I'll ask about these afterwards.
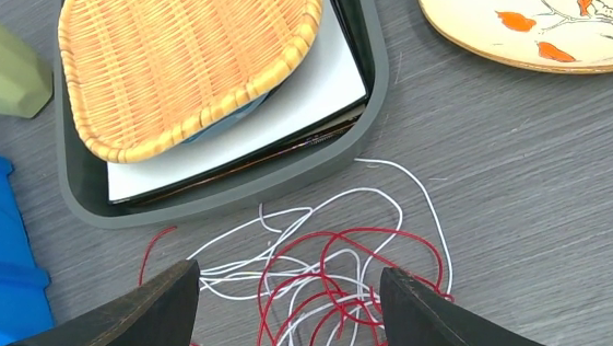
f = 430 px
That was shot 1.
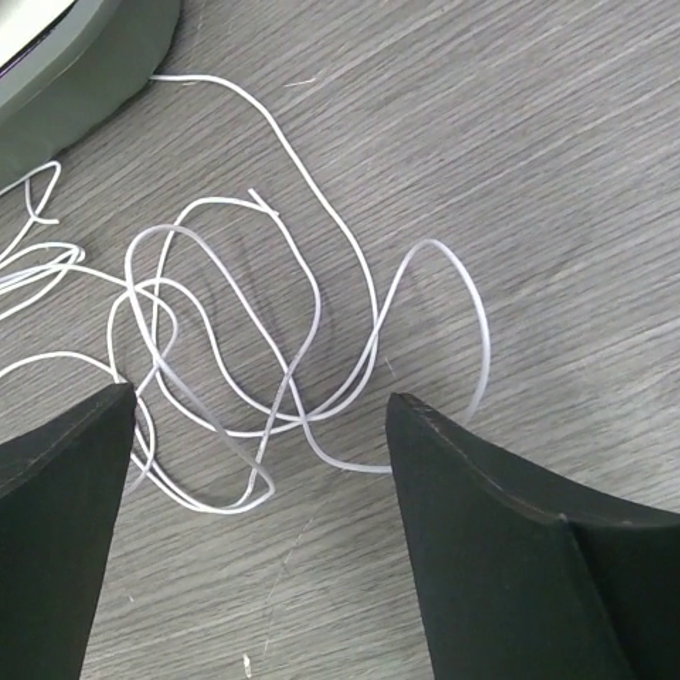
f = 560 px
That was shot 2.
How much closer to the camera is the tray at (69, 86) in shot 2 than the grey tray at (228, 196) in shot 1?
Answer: 7.5 cm.
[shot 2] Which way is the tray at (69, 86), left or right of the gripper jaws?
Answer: Left.
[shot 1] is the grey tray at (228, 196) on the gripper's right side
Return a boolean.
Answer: False
